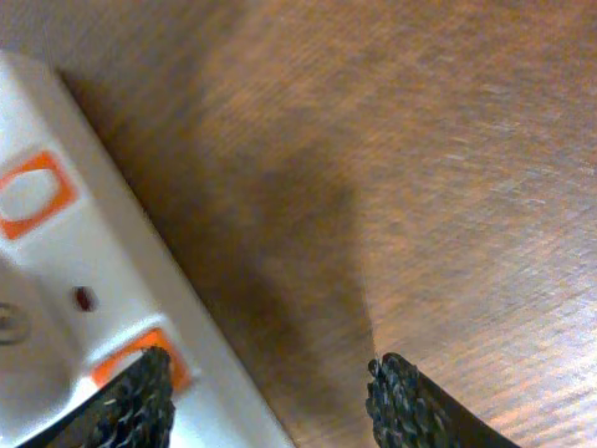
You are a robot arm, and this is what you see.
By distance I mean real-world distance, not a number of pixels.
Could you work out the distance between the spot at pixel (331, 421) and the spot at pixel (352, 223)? 5.5 cm
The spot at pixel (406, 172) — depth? 10.0 cm
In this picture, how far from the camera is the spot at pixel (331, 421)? 11.2 cm
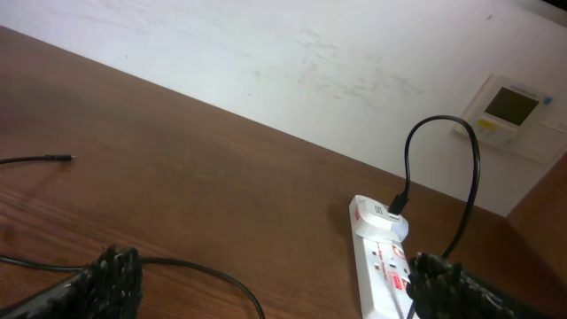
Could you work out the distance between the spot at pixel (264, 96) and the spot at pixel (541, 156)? 58.8 cm
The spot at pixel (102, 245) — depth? 26.5 cm
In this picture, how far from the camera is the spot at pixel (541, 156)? 59.0 cm
